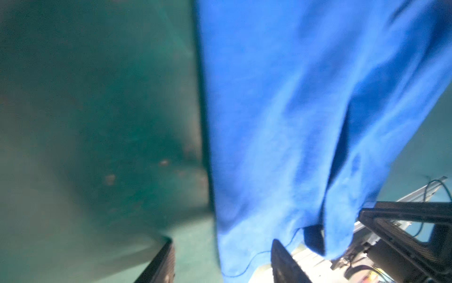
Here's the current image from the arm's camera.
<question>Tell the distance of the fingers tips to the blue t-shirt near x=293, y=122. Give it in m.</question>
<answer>About 0.072 m from the blue t-shirt near x=293, y=122.</answer>
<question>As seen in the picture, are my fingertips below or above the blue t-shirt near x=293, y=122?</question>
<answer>In the picture, the fingertips are below the blue t-shirt near x=293, y=122.</answer>
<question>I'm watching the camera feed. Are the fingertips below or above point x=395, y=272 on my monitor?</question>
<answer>In the image, the fingertips are above point x=395, y=272.</answer>
